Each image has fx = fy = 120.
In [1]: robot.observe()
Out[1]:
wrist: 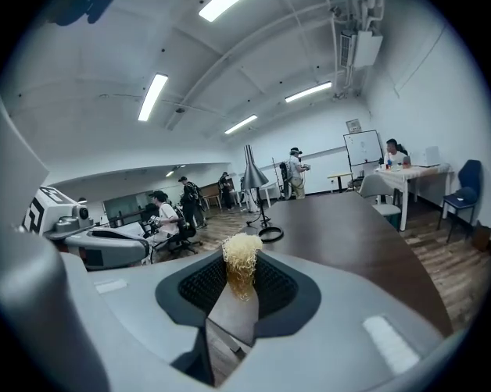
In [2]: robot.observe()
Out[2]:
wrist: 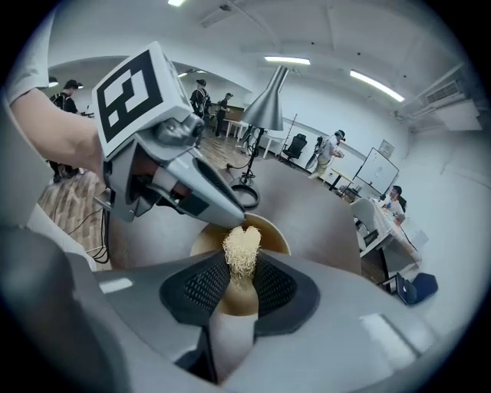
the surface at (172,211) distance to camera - 0.32 m.
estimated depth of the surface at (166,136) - 0.08 m.
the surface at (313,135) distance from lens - 3.16 m.
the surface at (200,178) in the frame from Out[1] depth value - 6.13 m.
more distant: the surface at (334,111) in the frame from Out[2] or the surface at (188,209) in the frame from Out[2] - The surface at (334,111) in the frame from Out[2].
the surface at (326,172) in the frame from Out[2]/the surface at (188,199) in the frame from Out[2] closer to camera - The surface at (188,199) in the frame from Out[2].
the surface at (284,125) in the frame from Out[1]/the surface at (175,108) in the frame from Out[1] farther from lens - The surface at (284,125) in the frame from Out[1].
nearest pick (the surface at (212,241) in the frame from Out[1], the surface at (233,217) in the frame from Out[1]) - The surface at (212,241) in the frame from Out[1].
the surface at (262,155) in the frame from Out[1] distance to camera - 4.57 m.
